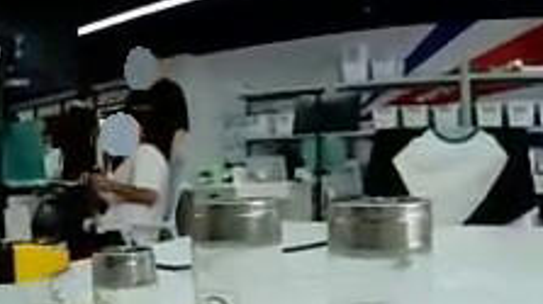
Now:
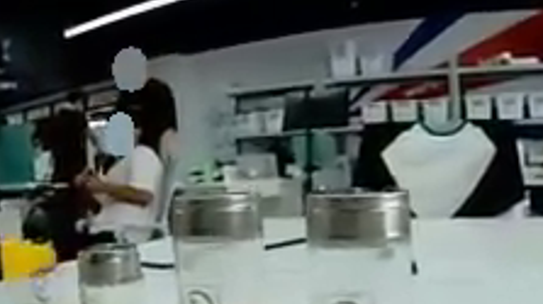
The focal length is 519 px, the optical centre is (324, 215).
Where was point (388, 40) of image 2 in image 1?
[400, 45]
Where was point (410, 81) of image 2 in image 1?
[421, 86]
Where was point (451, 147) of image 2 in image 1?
[463, 154]
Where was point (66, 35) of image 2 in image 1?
[80, 33]
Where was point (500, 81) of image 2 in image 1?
[511, 88]
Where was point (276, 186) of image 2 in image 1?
[285, 189]
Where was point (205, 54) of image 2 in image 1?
[217, 55]
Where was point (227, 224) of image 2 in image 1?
[245, 230]
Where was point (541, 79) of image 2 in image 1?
out of view
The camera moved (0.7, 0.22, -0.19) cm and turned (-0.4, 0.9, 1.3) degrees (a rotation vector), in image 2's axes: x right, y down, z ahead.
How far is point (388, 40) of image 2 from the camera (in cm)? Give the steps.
Same point in image 1: (400, 45)
Lens distortion: too large to triangulate
Estimated depth: about 498.5 cm
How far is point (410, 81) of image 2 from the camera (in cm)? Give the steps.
Same point in image 1: (421, 86)
Lens distortion: small
With the camera's turn undone = (421, 86) rotated by (0.4, -0.9, -1.3) degrees = (410, 80)
Shift in y = 80 - 81 = -1 px, too small to triangulate
Estimated depth: about 495.3 cm
